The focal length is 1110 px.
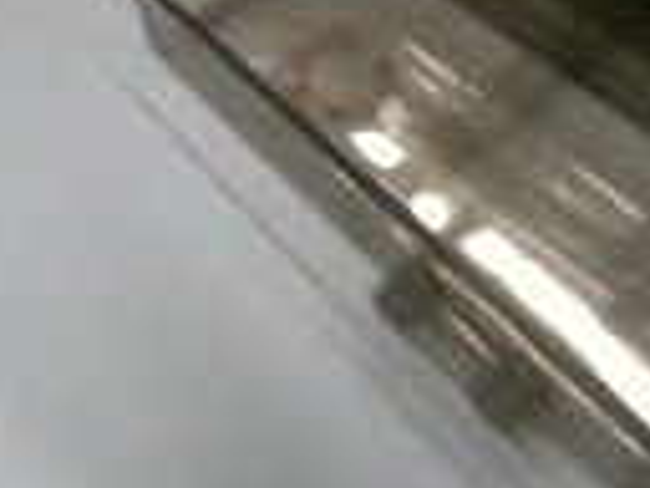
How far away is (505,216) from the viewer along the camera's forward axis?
0.23 m

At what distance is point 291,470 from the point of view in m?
0.21

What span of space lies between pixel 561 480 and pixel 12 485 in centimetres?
10.0

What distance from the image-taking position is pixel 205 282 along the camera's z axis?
0.758 feet

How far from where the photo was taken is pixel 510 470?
0.20 meters

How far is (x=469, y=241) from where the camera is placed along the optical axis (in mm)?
231

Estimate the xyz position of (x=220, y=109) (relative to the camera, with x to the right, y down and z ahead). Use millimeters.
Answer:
(-24, -31, 251)

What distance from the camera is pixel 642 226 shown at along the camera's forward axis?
0.23 metres

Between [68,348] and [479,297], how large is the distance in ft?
0.28

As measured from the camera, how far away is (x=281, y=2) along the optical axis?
273mm

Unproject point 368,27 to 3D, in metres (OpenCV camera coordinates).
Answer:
(0.010, -0.052, 0.266)

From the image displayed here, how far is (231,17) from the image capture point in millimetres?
271

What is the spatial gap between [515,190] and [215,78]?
68 mm

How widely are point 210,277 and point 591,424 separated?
0.08 m

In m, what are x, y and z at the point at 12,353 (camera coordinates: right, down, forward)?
(-0.064, 0.022, 0.225)

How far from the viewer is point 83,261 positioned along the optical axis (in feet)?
0.77

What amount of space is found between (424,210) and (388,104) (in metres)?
0.03
